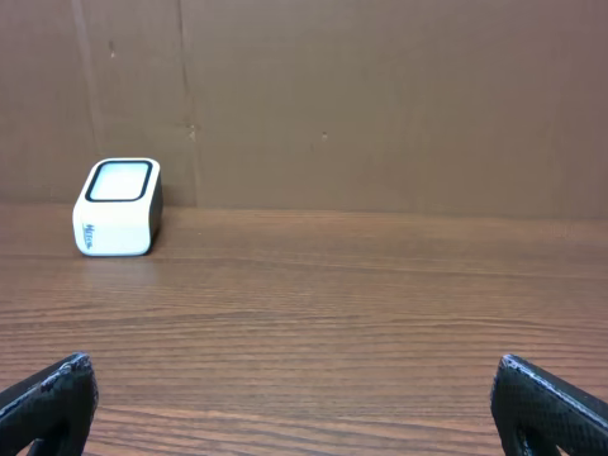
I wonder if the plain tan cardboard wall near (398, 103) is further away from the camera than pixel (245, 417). yes
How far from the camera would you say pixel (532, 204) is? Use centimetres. Depth: 63.3 cm.
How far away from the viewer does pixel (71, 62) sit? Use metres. Maybe 0.557 m.
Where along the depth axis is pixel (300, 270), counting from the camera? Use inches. Looks like 19.1 in.
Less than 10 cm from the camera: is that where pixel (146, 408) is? no
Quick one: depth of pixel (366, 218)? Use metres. 0.621 m.
